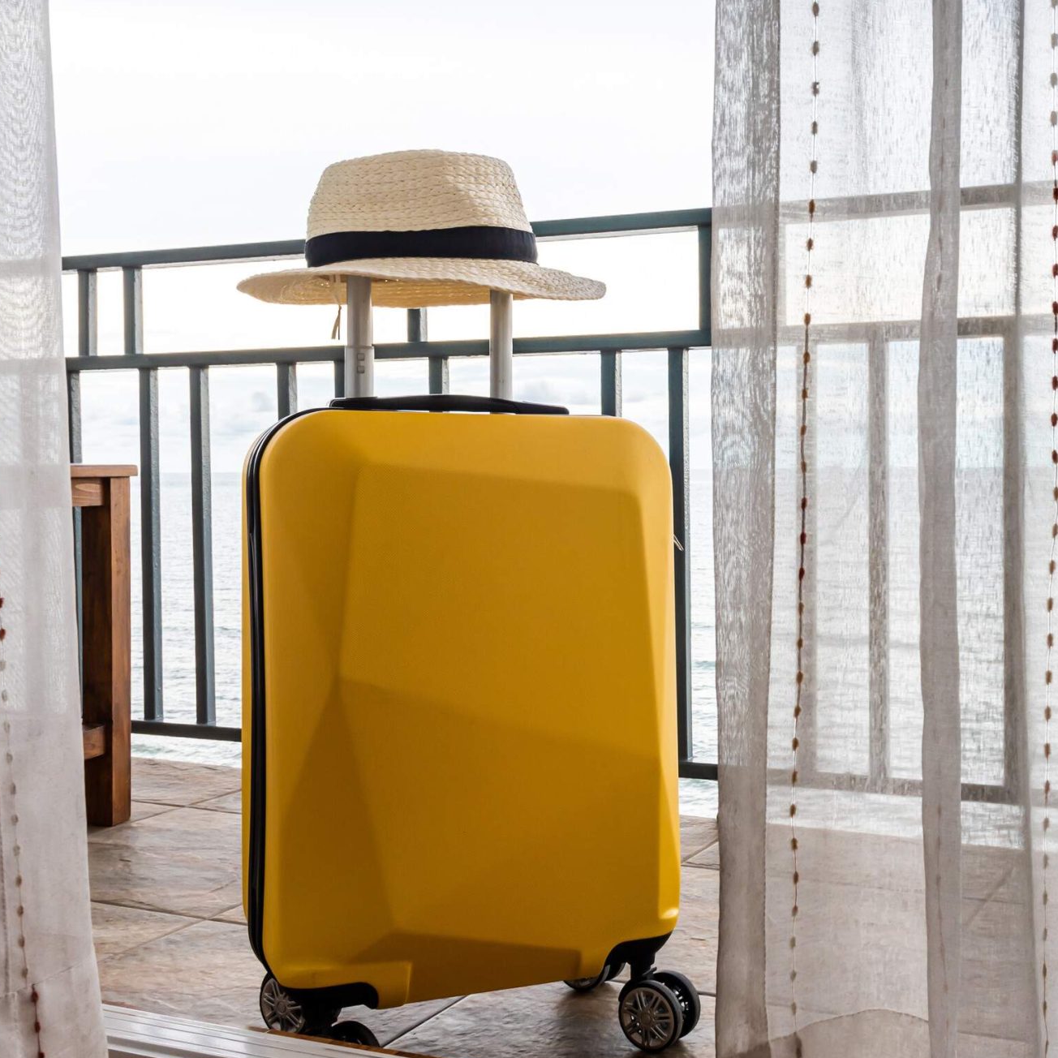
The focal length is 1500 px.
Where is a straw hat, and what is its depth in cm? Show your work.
Pixel: (420, 236)
Opposite edges: (246, 278), (599, 282)
Apparent size = sqrt((599 - 246)**2 + (282 - 278)**2) = 353 px
Real size ~ 33.8 cm
Depth = focal length * real size / apparent size = 1500 * 33.8 / 353 = 143.6 cm
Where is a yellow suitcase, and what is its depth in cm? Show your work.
Pixel: (455, 708)
Opposite edges: (449, 397), (468, 988)
Apparent size = sqrt((468 - 449)**2 + (988 - 397)**2) = 591 px
Real size ~ 45.9 cm
Depth = focal length * real size / apparent size = 1500 * 45.9 / 591 = 116.5 cm
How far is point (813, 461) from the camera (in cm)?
81.6
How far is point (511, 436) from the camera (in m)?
1.19
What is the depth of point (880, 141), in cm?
81.0
